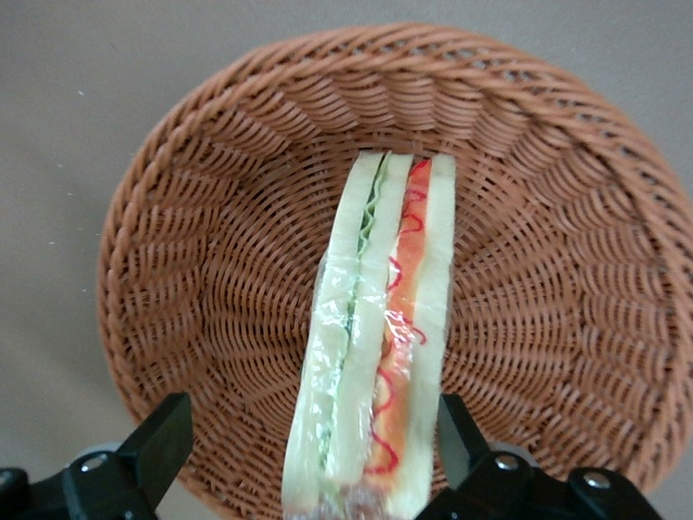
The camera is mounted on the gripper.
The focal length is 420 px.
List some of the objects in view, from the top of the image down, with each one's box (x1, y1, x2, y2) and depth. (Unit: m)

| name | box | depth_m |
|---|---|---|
| brown wicker basket | [99, 24, 693, 519] | 0.230 |
| wrapped sandwich | [282, 153, 455, 519] | 0.145 |

